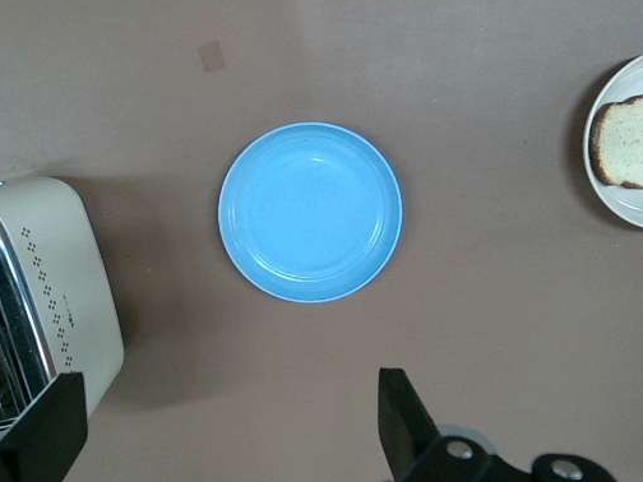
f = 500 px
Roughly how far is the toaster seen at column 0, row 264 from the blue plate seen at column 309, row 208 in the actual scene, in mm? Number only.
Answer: 306
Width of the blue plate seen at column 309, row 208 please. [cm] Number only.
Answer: 19.8
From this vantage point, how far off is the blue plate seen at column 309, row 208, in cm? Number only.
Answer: 54.8
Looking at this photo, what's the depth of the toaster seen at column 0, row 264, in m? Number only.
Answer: 0.382
